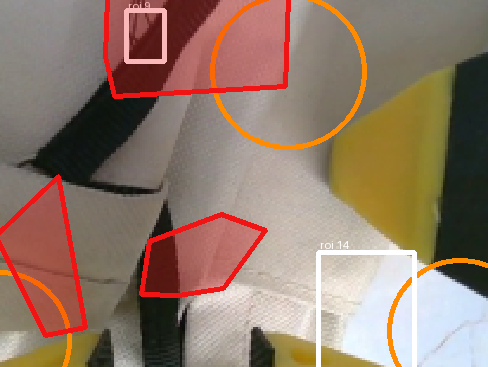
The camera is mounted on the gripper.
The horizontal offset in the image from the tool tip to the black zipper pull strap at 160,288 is 0.5 centimeters left.
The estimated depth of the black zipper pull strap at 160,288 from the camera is 11.9 centimeters.
